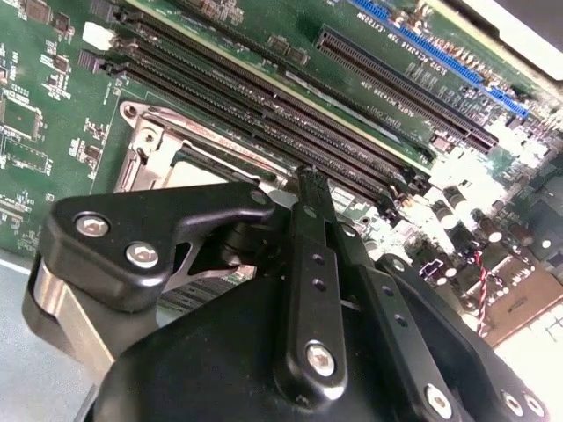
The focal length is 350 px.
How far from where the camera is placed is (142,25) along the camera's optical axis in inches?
5.24

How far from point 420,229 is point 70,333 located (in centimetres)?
16.5

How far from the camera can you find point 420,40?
134mm

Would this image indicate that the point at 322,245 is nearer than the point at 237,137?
Yes

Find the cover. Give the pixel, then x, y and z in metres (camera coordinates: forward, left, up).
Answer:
[144, 146], at (0.161, 0.063, 0.029)

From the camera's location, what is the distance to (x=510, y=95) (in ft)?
0.35

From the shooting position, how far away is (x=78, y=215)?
74mm

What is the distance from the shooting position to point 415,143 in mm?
155

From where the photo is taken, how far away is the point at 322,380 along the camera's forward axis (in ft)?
0.20

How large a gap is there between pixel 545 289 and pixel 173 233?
178 millimetres

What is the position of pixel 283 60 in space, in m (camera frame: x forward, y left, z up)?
(0.143, -0.001, 0.061)

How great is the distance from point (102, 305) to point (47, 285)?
1.4 centimetres

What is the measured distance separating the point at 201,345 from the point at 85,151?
14.2cm

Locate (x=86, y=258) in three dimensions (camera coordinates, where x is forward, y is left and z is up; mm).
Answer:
(68, 38, -10)

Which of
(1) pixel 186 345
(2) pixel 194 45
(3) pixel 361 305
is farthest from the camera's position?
(2) pixel 194 45

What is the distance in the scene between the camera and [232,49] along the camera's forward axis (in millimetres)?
120

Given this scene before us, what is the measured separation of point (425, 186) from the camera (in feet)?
0.50

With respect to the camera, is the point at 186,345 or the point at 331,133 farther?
the point at 331,133
